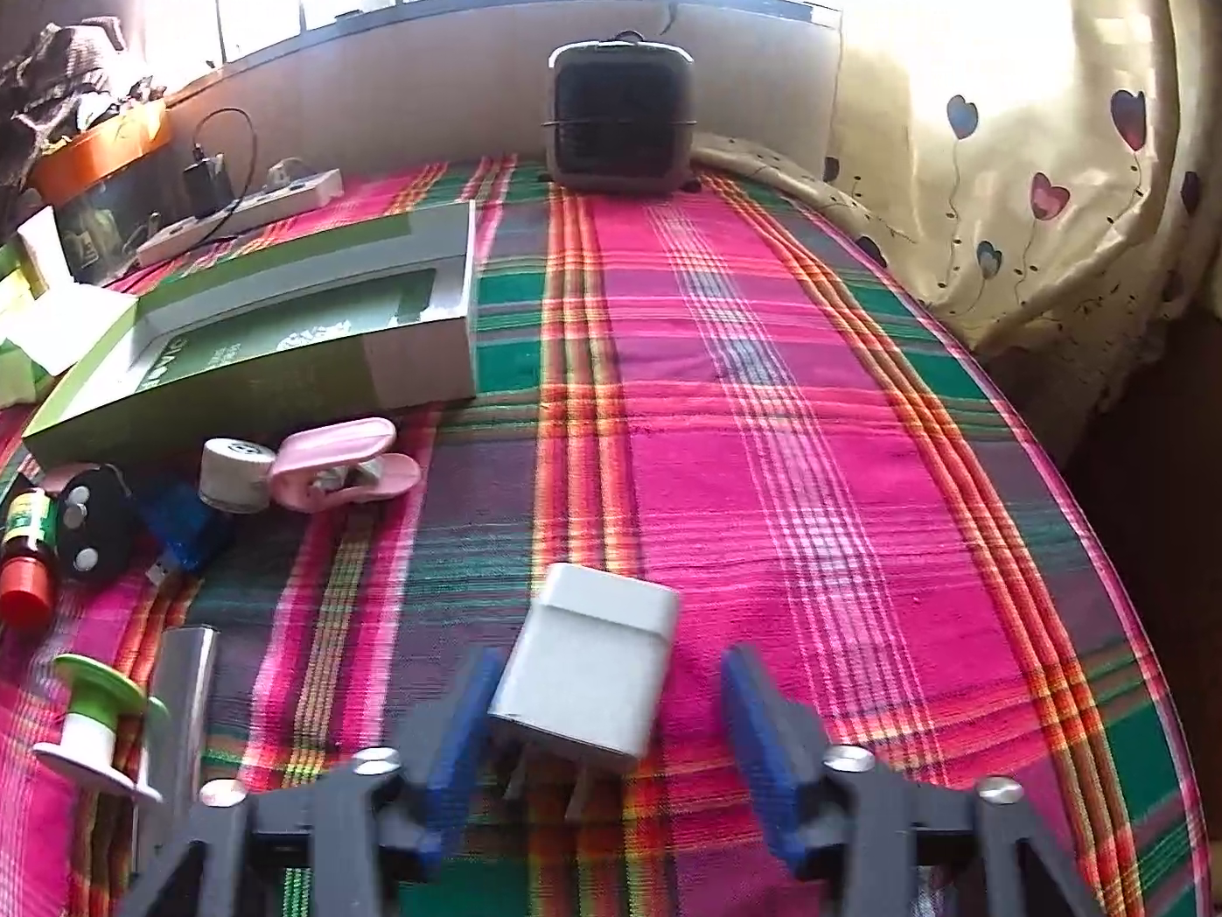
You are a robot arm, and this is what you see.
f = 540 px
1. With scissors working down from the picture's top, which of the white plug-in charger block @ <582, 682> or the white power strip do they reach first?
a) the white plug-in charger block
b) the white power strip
b) the white power strip
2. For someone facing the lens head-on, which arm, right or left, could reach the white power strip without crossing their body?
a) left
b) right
b) right
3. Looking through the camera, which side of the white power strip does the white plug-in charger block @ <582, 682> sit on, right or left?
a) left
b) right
b) right
